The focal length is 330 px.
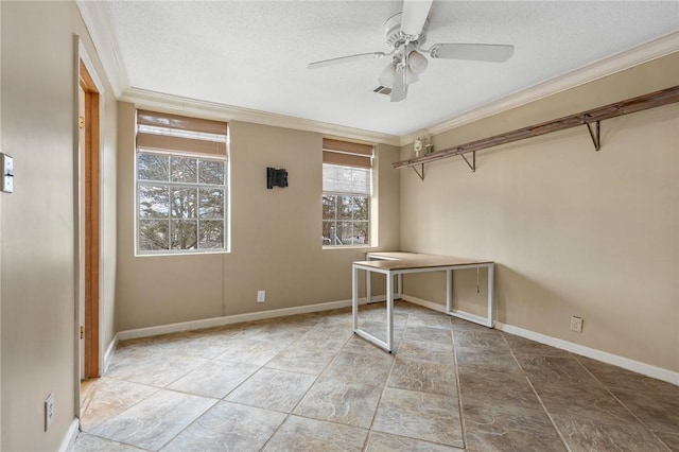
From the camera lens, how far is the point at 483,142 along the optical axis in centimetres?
354

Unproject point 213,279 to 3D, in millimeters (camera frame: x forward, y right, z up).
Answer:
(3637, -1371, -584)

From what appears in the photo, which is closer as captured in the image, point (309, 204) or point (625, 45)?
point (625, 45)

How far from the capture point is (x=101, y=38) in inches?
87.4

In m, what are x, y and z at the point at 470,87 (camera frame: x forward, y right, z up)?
(3.13, 1.23, 1.30)

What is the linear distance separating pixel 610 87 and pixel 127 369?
4384 millimetres

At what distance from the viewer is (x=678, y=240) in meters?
2.31

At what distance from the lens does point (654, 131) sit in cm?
242

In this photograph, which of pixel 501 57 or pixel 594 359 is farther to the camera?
pixel 594 359

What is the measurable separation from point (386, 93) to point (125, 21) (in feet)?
7.06

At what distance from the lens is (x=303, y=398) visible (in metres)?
2.14

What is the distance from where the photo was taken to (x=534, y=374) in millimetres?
2475

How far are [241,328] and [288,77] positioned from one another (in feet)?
8.32

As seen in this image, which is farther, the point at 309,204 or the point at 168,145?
the point at 309,204

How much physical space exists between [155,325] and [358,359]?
82.1 inches

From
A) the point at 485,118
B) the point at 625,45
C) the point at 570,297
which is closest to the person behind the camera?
the point at 625,45

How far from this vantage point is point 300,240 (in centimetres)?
417

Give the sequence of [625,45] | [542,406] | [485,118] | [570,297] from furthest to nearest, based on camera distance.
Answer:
[485,118] → [570,297] → [625,45] → [542,406]

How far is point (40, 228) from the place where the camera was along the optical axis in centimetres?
133

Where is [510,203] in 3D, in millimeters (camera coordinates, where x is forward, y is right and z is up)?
(3424, 1759, 234)

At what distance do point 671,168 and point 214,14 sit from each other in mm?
3234

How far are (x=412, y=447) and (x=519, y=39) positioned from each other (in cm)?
265

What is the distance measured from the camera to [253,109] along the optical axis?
3.73 metres
